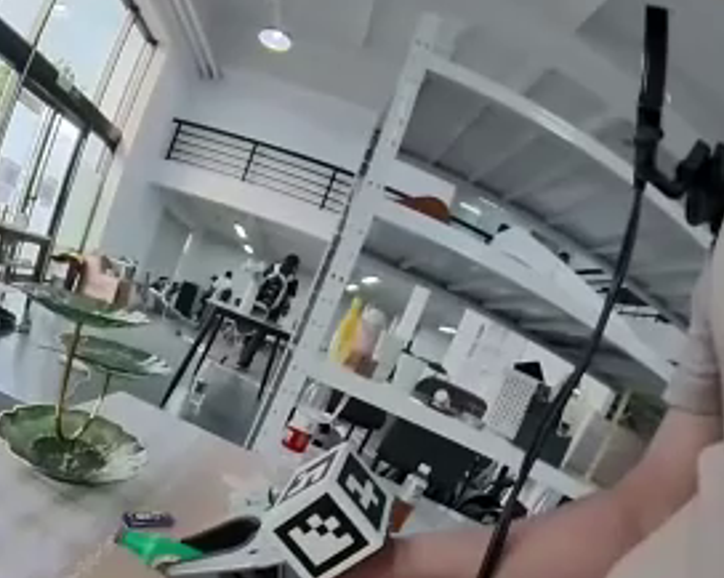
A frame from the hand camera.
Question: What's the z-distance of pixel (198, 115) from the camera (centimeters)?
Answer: Its depth is about 682 cm.

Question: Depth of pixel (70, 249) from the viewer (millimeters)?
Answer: It's 5124 mm away.

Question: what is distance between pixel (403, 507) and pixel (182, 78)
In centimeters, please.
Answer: I'd say 767 cm.

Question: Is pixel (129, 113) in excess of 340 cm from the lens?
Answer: Yes.

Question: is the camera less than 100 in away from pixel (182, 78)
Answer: No.

